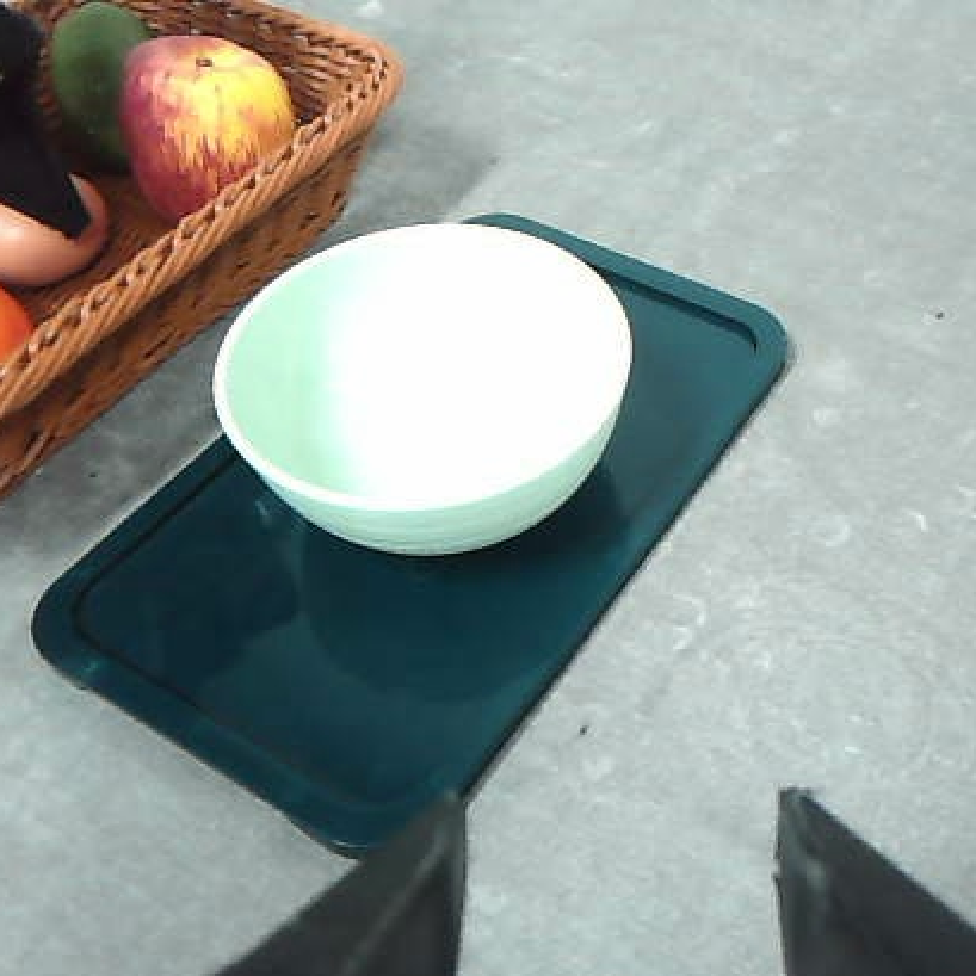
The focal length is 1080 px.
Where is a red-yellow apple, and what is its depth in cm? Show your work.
Position in the image: (206, 108)
Endpoints: (143, 44), (242, 176)
Size in the image = sqrt((242 - 143)^2 + (176 - 44)^2) = 165 px
Actual size: about 6.3 cm
Depth = focal length * actual size / size in the image = 1080 * 6.3 / 165 = 41.2 cm
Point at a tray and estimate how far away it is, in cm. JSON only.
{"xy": [354, 681], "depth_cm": 34.7}
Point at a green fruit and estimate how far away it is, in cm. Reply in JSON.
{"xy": [96, 36], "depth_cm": 46.8}
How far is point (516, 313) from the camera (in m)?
0.396
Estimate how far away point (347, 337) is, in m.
0.394
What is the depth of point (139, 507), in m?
0.387
